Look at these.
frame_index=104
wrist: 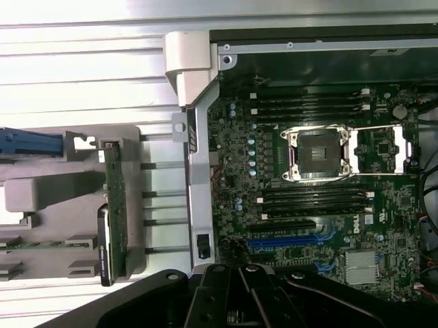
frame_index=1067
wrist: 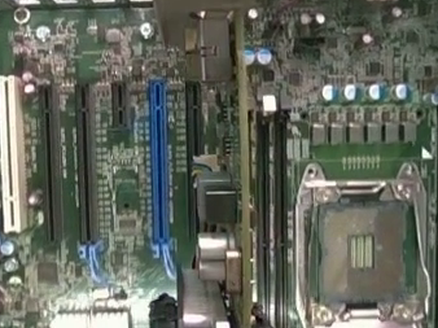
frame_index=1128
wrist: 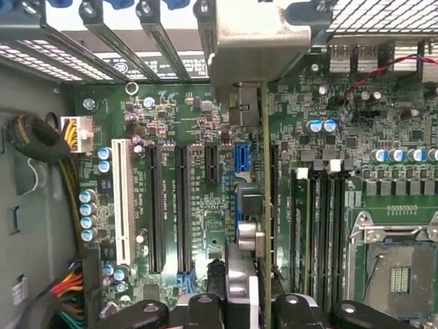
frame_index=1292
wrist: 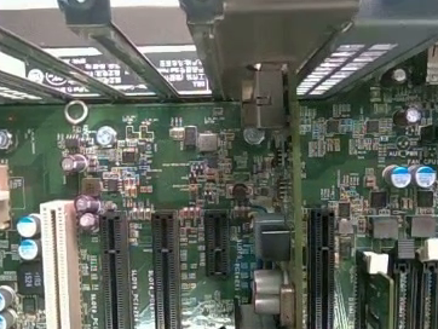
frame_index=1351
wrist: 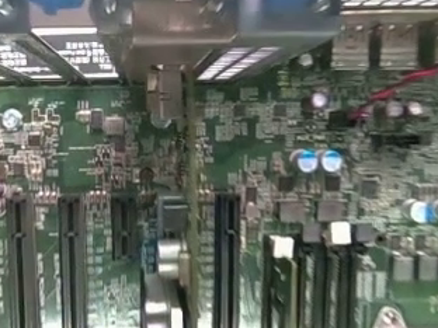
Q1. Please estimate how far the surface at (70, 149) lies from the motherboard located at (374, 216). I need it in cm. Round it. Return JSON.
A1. {"value_cm": 12}

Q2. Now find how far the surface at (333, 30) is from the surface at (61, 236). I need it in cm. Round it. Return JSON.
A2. {"value_cm": 14}

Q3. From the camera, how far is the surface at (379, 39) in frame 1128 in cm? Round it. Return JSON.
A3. {"value_cm": 19}

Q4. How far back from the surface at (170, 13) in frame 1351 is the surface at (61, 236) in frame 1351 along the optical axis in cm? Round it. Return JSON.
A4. {"value_cm": 10}

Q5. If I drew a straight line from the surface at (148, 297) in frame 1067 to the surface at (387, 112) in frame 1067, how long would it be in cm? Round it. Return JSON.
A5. {"value_cm": 17}

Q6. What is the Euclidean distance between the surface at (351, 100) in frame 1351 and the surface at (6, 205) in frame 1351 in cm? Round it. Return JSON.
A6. {"value_cm": 14}

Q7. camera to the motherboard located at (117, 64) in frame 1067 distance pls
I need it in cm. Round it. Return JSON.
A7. {"value_cm": 28}

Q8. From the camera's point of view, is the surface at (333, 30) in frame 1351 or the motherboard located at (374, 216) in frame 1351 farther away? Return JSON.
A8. {"value": "motherboard located at (374, 216) in frame 1351"}

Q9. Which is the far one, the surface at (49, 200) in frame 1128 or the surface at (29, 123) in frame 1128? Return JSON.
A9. {"value": "surface at (49, 200) in frame 1128"}

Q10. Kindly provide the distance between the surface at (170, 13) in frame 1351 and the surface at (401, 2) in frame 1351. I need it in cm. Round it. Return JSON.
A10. {"value_cm": 10}

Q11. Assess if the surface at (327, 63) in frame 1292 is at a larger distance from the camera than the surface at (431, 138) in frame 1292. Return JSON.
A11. {"value": false}

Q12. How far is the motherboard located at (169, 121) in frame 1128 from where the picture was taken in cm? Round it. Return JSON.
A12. {"value_cm": 22}

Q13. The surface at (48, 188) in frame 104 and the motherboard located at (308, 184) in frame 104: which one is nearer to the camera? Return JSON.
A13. {"value": "surface at (48, 188) in frame 104"}

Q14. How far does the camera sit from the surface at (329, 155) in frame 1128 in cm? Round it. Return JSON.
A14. {"value_cm": 22}

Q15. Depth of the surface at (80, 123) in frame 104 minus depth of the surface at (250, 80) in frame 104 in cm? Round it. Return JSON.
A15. {"value_cm": 7}

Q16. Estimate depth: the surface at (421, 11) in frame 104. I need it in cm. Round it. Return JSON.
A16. {"value_cm": 37}

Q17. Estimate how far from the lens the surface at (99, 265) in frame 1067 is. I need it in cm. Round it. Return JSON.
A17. {"value_cm": 29}

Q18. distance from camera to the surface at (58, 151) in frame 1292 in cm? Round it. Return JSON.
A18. {"value_cm": 19}

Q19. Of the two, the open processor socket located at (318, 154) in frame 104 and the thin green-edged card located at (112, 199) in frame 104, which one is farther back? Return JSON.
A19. {"value": "open processor socket"}

